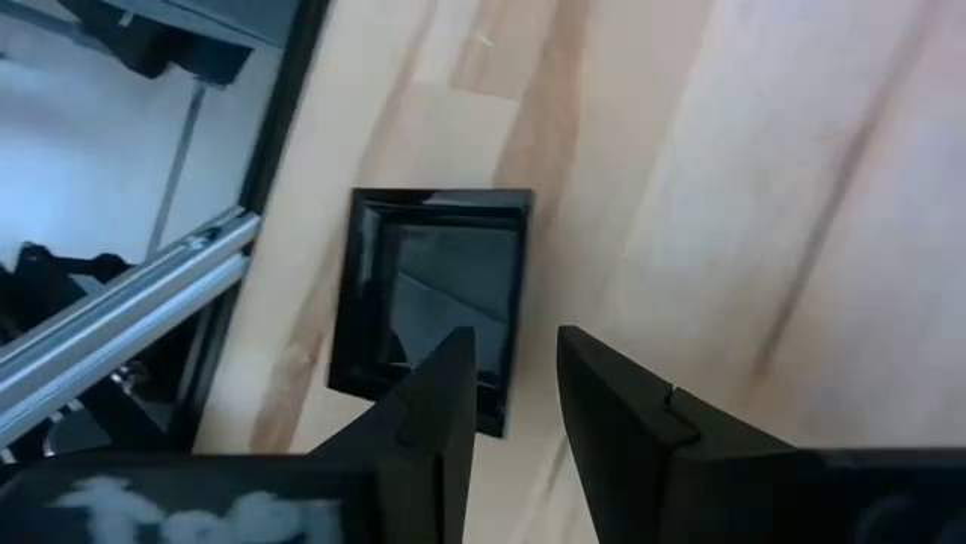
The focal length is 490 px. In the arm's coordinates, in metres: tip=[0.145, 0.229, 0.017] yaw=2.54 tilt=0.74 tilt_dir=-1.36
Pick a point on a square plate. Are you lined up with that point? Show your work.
Square plate: pixel (435, 295)
Going straight down, the gripper lands at: (571, 350)
Gap right in the picture ≈ -0.038 m
Gap up in the picture ≈ 0.015 m
Picture right, in the arm's axes = (cos(yaw), sin(yaw)) = (cos(2.54), sin(2.54)) = (-0.824, 0.566)
Picture up, in the arm's axes = (-sin(yaw), cos(yaw)) = (-0.566, -0.824)
Move = gap right × picture right + gap up × picture up = -0.038 × (-0.824, 0.566) + 0.015 × (-0.566, -0.824) = (0.023, -0.034) m
Goal = tip + move = (0.145, 0.229) + (0.023, -0.034) = (0.168, 0.195) m
Distance to move = √(0.023² + (-0.034)²) = 0.041 m
Lined up (within 0.02 m)? 0.041 ≥ 0.02, so no
